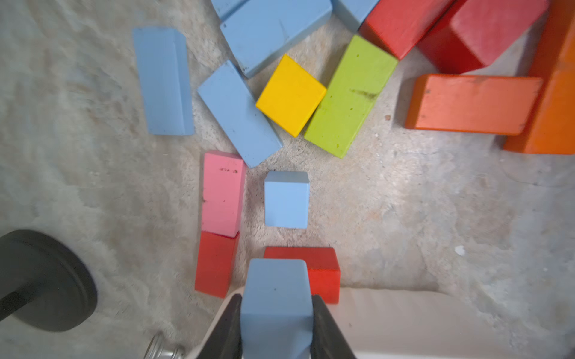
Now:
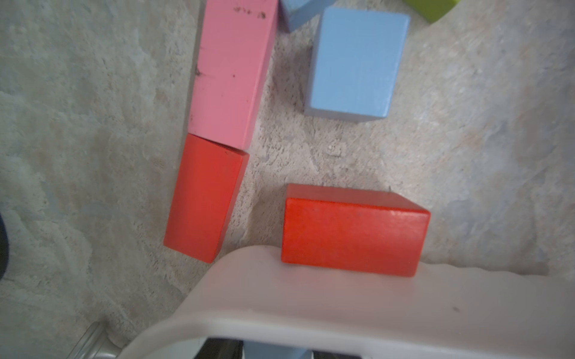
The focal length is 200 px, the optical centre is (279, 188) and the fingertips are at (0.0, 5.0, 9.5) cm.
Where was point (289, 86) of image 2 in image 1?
[258, 193]
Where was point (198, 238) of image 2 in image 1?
[214, 285]
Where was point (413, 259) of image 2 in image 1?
[334, 294]
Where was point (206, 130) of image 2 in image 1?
[211, 228]
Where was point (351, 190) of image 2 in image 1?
[304, 248]
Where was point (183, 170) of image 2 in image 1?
[201, 248]
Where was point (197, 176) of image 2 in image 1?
[209, 252]
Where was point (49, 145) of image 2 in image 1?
[118, 234]
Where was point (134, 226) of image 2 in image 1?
[174, 276]
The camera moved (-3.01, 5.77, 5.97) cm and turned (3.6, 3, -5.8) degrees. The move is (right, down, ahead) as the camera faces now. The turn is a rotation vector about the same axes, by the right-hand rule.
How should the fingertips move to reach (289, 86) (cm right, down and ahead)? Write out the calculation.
In image 1: (258, 193)
Lens distortion: small
Without the rotation = (258, 193) rotated by (-3.6, -3, 5.8) degrees = (246, 203)
Shift in y = 203 - 86 = 117 px
Pixels from centre = 203 - 188 = 15 px
Depth = (focal length * move down - pixels from centre * move ahead) / shift = (200 * 5.77 - 15 * 5.97) / 117 = (1154 - 89.55) / 117 = 1064.45 / 117 = 9.1 cm
Right of the camera: about 0.5 cm
Down from the camera: about -4.3 cm
Offset = (right, down, depth) - fingertips = (0.5, -4.3, 9.1) - (0.0, 5.0, 9.5) = (0.5, -9.3, -0.4) cm
If I closed now, would that point be between the fingertips? no
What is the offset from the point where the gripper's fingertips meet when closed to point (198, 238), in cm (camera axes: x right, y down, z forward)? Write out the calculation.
In image 1: (214, 285)
Lens distortion: small, but non-square pixels can throw off triangulation
Depth by eye: about 10.5 cm
Right of the camera: about -4.2 cm
Down from the camera: about 2.4 cm
Offset = (right, down, depth) - fingertips = (-4.2, 2.4, 10.5) - (0.0, 5.0, 9.5) = (-4.2, -2.6, 1.0) cm
If I closed now, would that point be between the fingertips? no
